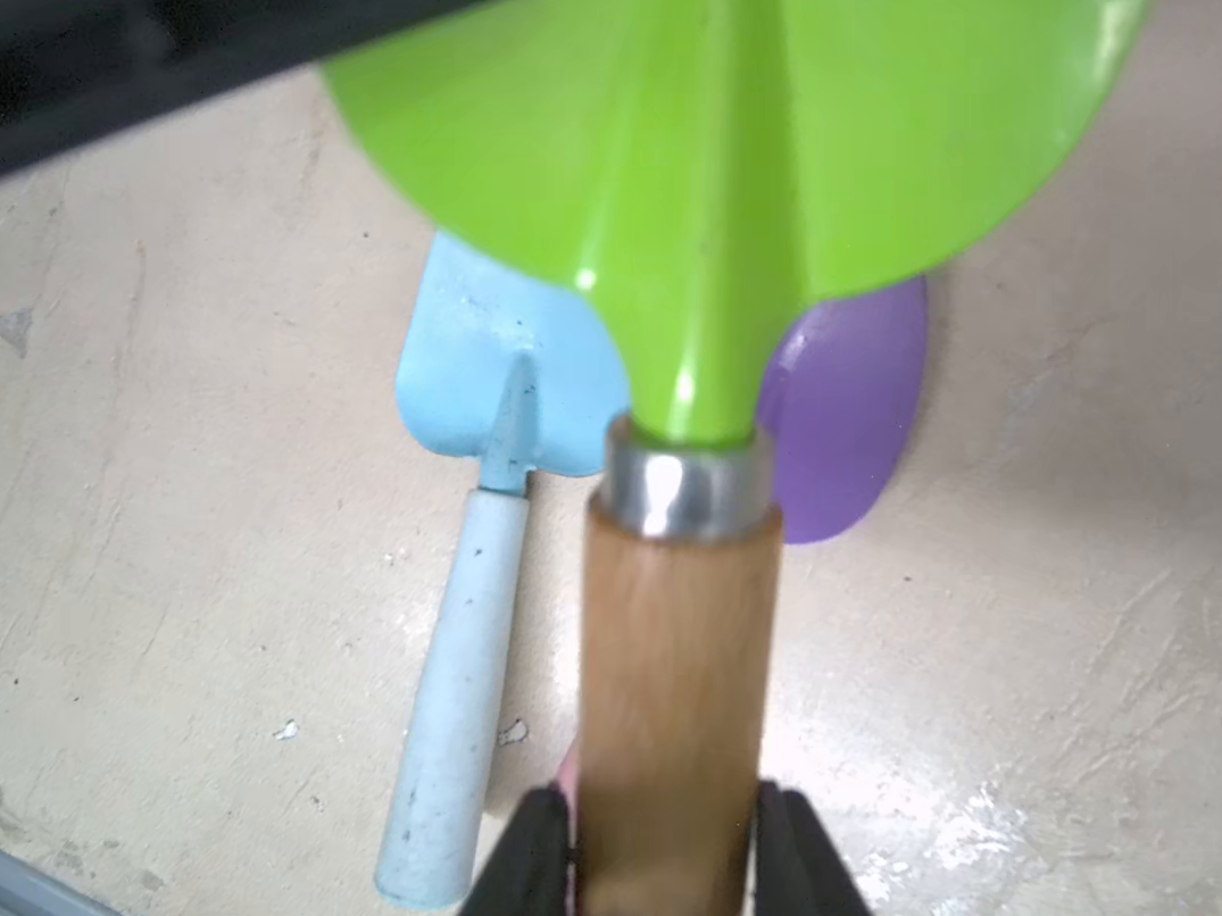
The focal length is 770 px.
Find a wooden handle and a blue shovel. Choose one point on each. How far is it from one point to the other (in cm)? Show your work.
Wooden handle: at (676, 602), depth ≈ 7.8 cm
Blue shovel: at (509, 380), depth ≈ 23.1 cm
Difference across the image ≈ 5.3 cm
Depth difference = 23.1 − 7.8 = 15.3 cm
Total distance = √(difference across the image² + depth difference²) = √(5.3² + 15.3²) = 16.2 cm
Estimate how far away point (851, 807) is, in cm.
21.2
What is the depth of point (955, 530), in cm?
20.5
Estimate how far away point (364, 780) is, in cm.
25.0
